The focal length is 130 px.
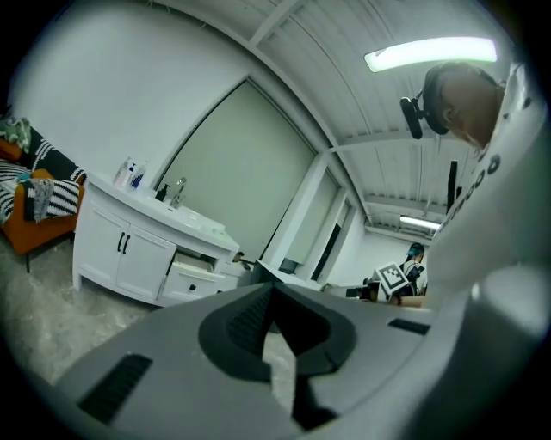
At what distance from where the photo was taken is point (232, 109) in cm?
117.5

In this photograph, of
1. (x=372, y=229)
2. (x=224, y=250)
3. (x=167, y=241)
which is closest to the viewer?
(x=167, y=241)

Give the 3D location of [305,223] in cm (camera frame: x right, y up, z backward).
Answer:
(53.8, -4.6, -217.6)

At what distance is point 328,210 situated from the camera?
249.7cm

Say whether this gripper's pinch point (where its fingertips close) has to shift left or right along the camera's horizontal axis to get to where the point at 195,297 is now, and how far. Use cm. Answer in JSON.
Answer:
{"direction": "left", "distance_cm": 44.4}

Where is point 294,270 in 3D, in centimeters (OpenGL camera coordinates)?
(42.1, -99.5, -246.4)

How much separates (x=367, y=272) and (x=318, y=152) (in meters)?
3.469

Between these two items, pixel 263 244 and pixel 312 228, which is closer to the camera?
pixel 263 244

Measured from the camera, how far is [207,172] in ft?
3.985

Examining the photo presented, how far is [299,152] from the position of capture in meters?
1.826

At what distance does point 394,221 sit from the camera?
289.4cm

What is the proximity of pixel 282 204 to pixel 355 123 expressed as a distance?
1641mm

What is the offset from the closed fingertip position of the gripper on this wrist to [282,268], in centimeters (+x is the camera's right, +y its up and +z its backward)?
(16.2, -84.3, -220.6)

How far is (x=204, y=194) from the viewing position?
1.248 m

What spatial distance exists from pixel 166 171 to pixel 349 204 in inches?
139.82

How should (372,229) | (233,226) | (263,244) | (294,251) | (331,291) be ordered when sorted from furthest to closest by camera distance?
(372,229), (294,251), (263,244), (233,226), (331,291)

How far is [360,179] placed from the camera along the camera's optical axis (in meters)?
2.387

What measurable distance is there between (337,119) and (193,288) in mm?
2495

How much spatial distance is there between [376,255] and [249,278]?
12.087 ft

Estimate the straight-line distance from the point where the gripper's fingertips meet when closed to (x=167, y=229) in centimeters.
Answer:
78.4

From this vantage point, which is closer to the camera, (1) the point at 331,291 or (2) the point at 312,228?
(1) the point at 331,291

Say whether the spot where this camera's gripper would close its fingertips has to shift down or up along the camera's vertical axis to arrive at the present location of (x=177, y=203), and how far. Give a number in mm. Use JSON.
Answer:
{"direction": "up", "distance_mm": 192}

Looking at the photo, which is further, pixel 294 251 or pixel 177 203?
pixel 294 251

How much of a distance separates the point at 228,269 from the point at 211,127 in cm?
155.6

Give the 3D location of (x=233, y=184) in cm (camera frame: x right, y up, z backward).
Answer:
(-44.8, 40.7, -140.0)

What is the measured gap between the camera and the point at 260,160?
59.65 inches

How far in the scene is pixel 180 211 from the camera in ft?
3.046
